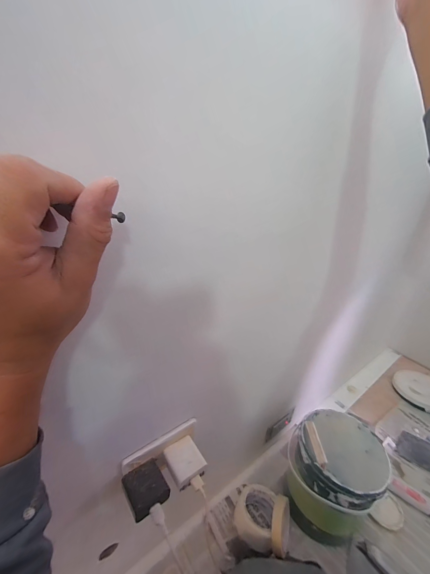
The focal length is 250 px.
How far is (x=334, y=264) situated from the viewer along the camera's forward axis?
0.499m

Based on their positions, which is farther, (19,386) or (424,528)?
(424,528)

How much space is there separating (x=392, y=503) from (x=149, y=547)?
0.600 metres

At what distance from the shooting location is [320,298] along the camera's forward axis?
20.50 inches

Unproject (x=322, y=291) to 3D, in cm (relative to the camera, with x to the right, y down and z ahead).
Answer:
(22.1, 0.8, 51.5)

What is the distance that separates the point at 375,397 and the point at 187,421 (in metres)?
0.879

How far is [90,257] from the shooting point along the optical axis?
0.145 m

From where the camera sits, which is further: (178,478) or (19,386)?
(178,478)

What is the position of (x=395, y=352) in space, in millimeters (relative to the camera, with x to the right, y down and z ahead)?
(909, 328, 1251)

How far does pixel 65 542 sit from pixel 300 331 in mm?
502

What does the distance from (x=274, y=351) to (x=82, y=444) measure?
358mm

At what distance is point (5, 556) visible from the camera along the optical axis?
146mm

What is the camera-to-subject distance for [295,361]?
57.3 centimetres

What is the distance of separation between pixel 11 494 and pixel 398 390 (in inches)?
48.29

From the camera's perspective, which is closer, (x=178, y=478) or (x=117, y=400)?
(x=117, y=400)

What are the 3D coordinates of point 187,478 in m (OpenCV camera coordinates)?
(-0.039, 0.273, 0.355)

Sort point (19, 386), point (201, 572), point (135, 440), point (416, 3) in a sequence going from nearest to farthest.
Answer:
point (19, 386) → point (416, 3) → point (135, 440) → point (201, 572)

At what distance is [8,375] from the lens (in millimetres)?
152

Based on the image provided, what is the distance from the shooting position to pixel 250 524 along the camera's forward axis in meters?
0.522

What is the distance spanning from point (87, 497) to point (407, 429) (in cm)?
98.2

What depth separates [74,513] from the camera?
0.335 metres

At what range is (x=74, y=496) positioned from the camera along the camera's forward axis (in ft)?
1.049

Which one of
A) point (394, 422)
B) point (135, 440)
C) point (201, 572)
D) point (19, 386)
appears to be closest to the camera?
point (19, 386)
